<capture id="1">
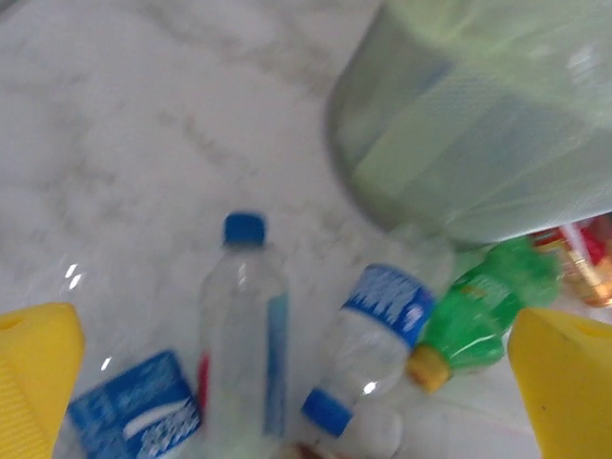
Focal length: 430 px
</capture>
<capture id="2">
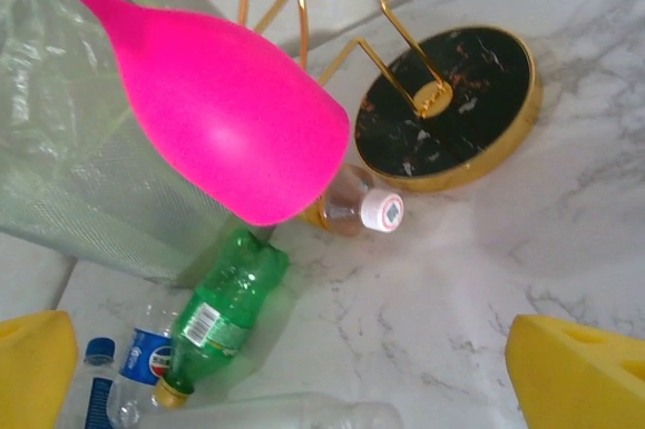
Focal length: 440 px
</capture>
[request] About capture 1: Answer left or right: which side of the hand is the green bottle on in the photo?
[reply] Right.
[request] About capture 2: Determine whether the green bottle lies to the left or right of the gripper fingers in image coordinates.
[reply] Left.
